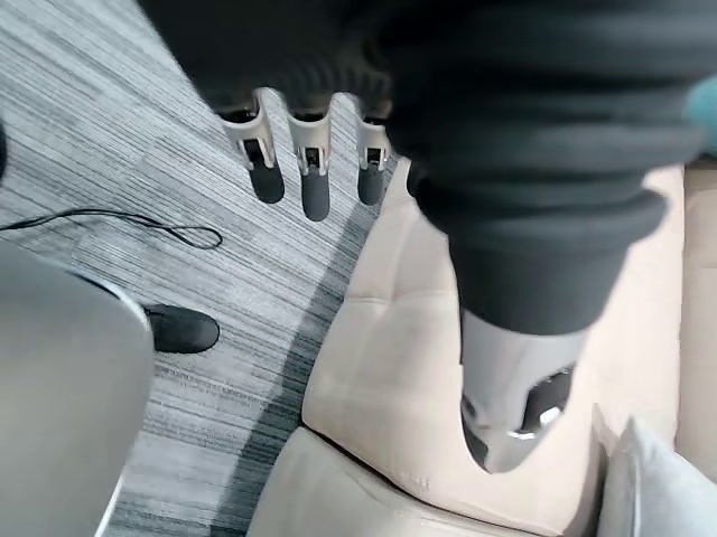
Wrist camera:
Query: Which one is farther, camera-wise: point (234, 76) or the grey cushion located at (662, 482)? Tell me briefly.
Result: The grey cushion located at (662, 482), by depth.
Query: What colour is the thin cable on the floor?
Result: Black
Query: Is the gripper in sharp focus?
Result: No, it's rather blurry
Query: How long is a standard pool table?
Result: A full-size American pool table is about 2.7 metres (9 feet) long.
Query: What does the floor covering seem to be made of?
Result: It looks like carpet with a streaky woven pattern.
